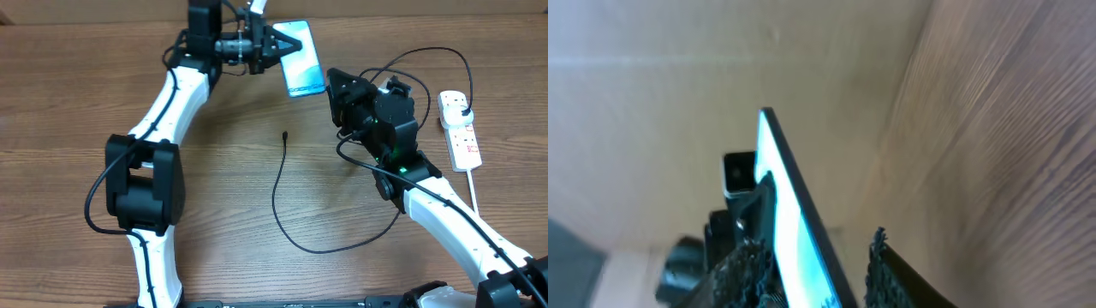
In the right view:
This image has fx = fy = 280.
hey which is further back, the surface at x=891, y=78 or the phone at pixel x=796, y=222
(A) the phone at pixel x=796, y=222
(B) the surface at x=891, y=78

B

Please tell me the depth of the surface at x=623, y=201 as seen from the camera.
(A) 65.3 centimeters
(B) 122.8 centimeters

A

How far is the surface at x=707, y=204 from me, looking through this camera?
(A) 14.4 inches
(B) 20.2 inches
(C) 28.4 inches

C

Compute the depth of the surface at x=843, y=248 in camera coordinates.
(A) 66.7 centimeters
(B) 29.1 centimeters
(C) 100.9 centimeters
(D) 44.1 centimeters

C

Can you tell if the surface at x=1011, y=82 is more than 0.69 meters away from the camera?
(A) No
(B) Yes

A

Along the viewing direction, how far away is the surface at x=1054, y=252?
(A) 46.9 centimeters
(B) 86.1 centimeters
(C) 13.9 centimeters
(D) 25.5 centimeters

D

